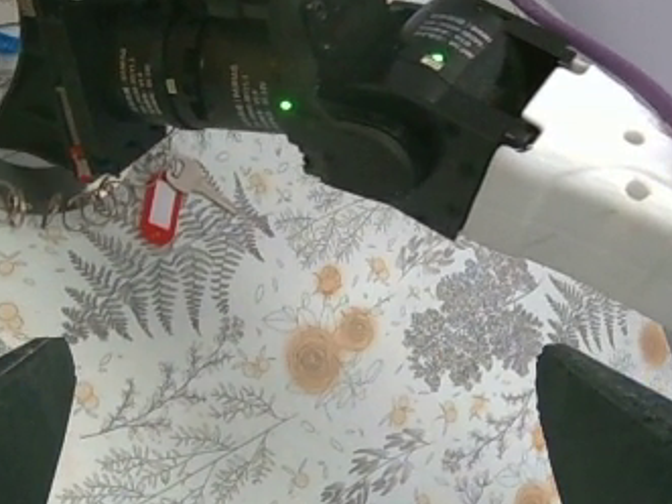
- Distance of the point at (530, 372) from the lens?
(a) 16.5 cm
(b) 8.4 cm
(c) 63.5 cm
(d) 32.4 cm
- c
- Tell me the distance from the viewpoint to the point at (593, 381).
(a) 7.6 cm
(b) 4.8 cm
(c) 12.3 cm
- c
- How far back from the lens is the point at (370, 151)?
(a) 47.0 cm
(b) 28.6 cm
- b
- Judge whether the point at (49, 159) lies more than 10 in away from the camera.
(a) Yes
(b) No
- a
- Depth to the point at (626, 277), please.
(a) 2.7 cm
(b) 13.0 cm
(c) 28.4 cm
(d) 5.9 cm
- c
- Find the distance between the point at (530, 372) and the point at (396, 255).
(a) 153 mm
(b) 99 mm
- a
